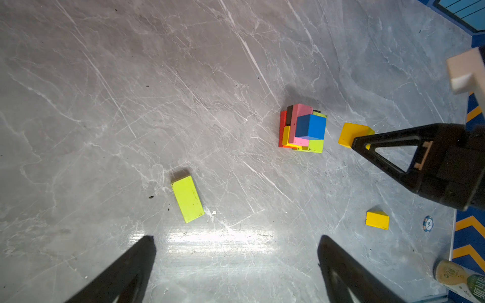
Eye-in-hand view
1. With 21 centimetres more along my pointing direction, would I still be short of the yellow cube @ 350,134?
A) No
B) Yes
A
2. Gripper needs to go left or right to reach the yellow cube @ 350,134?
A) right
B) left
A
